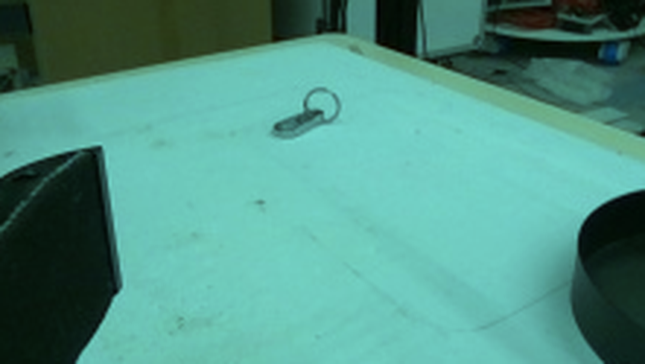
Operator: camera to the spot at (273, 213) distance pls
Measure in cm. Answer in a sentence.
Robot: From the lens, the spot at (273, 213) is about 38.9 cm away.
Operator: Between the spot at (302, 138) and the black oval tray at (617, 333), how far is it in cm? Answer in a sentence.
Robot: Between the black oval tray at (617, 333) and the spot at (302, 138), the distance is 28.6 cm.
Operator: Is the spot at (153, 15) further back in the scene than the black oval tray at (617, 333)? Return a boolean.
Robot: True
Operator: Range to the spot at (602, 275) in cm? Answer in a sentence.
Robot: The picture puts the spot at (602, 275) at a depth of 32.2 cm.
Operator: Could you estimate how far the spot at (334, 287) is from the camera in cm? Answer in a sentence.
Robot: Along the camera's viewing axis, the spot at (334, 287) is 32.2 cm out.
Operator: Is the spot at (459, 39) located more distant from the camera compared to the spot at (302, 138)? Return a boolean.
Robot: True
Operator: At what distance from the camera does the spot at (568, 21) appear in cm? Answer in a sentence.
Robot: Measured from the camera, the spot at (568, 21) is 287.0 cm away.
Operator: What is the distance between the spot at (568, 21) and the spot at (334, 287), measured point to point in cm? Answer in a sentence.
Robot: The distance separating the spot at (568, 21) and the spot at (334, 287) is roughly 290.2 cm.
